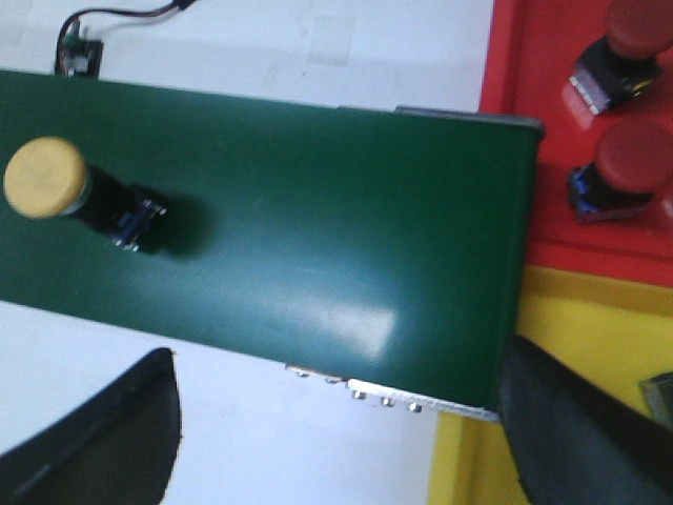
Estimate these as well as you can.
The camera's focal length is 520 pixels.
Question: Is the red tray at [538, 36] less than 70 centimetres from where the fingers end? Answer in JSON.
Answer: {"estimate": true}

